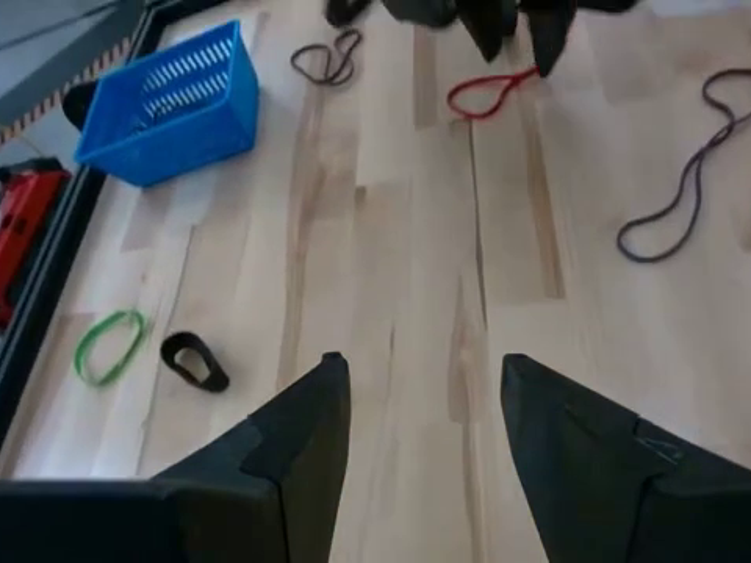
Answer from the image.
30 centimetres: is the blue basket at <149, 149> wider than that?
no
